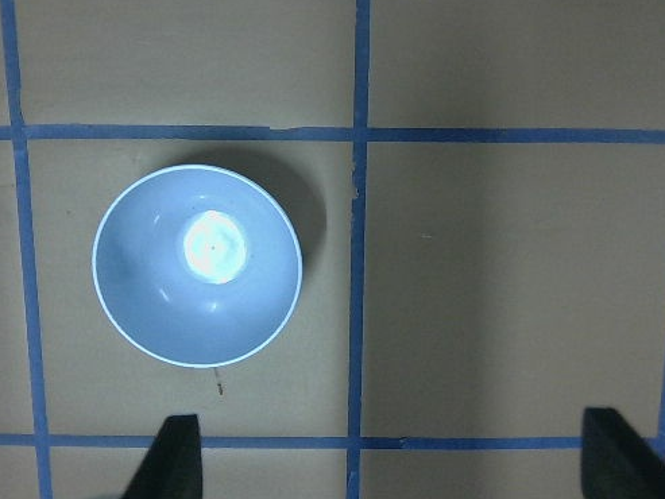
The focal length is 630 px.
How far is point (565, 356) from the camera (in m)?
0.474
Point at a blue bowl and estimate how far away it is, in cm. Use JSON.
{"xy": [197, 252], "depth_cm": 45.4}
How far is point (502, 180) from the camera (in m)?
0.450
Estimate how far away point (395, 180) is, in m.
0.450
